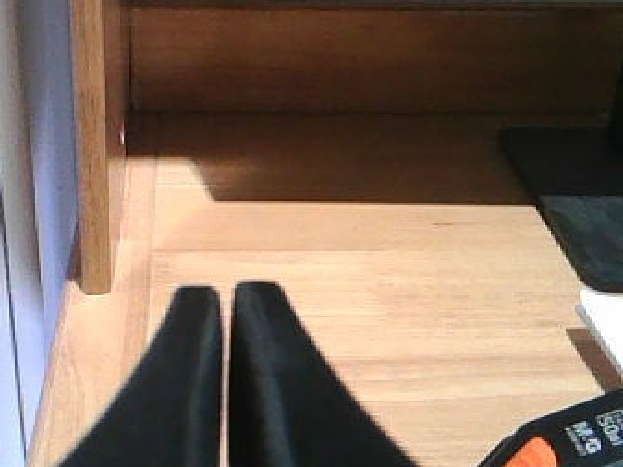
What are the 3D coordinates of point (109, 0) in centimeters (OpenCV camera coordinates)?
(-9.9, -11.4, 43.1)

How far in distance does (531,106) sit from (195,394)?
0.633 m

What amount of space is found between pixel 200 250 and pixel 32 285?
163 millimetres

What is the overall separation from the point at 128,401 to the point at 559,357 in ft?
1.295

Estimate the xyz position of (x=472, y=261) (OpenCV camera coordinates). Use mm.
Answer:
(88, 15, 522)

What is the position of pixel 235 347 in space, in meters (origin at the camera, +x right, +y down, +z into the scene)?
(-0.008, 0.012, 0.101)

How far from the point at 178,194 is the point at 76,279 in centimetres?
11.0

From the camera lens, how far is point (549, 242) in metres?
0.544

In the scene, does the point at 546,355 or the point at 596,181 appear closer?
the point at 546,355

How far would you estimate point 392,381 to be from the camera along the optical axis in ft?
1.421

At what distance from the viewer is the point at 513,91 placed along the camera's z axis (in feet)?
2.233

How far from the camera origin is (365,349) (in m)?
0.450

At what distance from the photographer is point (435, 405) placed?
422 millimetres

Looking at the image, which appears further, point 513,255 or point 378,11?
point 378,11

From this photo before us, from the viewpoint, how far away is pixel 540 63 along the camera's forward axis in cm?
67.1

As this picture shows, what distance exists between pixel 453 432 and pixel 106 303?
177 mm

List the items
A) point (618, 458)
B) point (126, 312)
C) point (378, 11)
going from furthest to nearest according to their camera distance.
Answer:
point (378, 11) > point (126, 312) > point (618, 458)

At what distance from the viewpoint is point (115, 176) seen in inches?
19.08

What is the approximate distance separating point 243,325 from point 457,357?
1.176ft

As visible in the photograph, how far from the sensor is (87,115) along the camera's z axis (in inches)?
16.16

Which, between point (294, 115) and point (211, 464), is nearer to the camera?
point (211, 464)

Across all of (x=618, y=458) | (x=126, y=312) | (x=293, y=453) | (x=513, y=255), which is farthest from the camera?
(x=513, y=255)

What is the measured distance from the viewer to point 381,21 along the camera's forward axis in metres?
0.639
